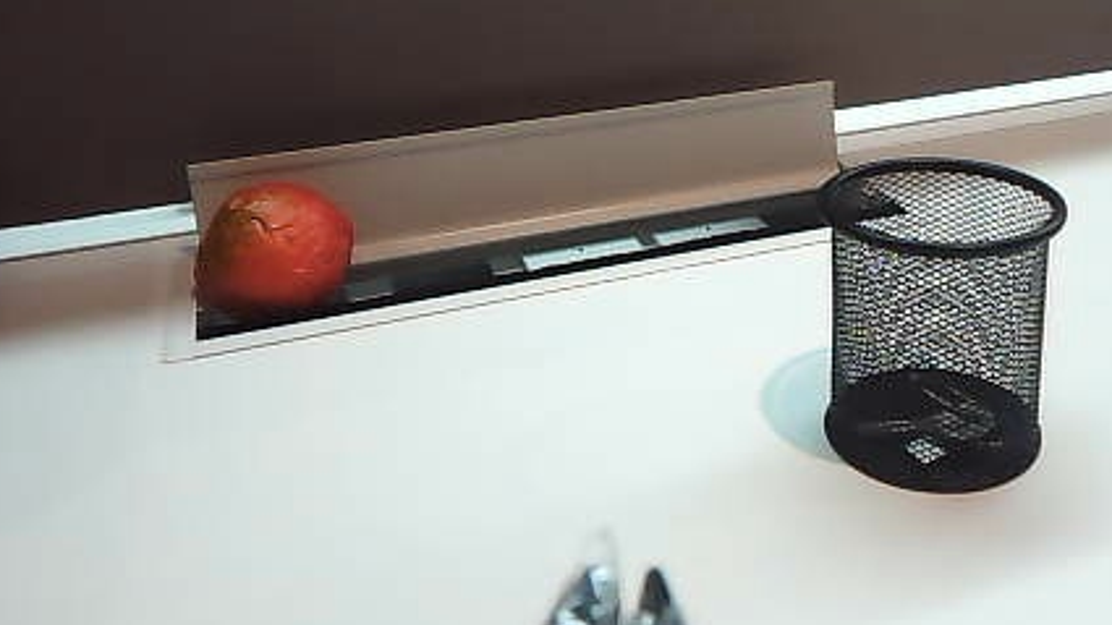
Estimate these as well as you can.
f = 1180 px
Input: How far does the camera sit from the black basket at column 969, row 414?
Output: Approx. 42.7 centimetres
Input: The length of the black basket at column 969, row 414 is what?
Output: Approx. 12.8 centimetres
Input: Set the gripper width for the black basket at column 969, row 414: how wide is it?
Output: Approx. 7.6 centimetres
